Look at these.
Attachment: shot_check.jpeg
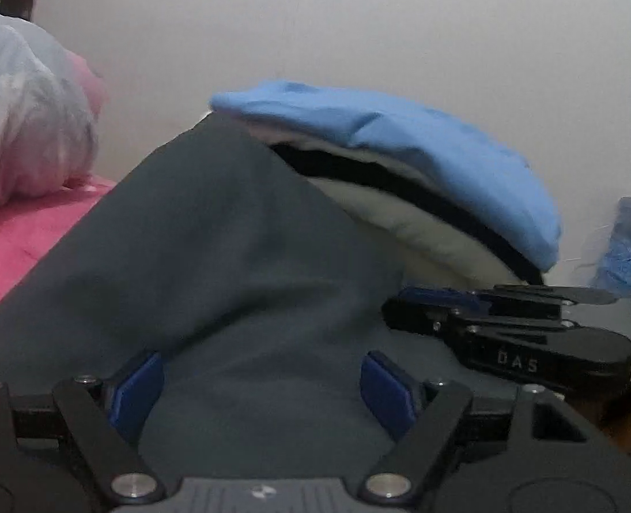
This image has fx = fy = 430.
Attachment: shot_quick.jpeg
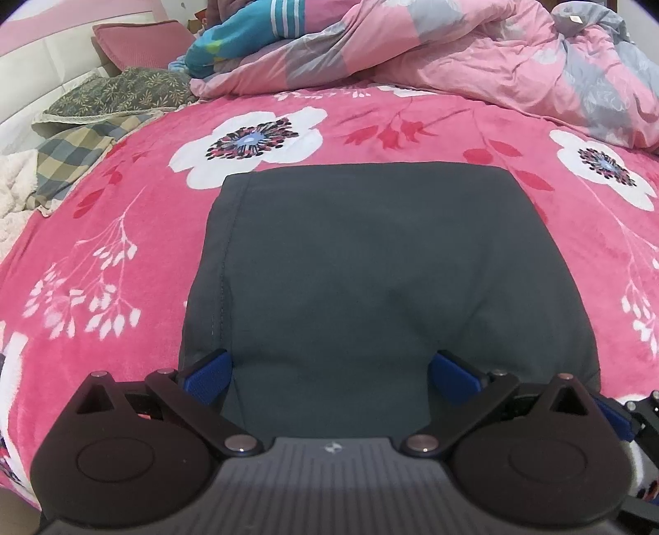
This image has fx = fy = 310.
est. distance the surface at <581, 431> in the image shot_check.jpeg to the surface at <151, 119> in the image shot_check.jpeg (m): 1.676
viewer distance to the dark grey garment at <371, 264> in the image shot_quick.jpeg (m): 0.169
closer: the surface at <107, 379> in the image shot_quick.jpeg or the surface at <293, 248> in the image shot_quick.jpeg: surface at <107, 379> in the image shot_quick.jpeg
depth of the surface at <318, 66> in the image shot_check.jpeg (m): 1.300
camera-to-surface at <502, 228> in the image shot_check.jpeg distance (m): 0.274
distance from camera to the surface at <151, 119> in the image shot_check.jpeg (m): 1.498
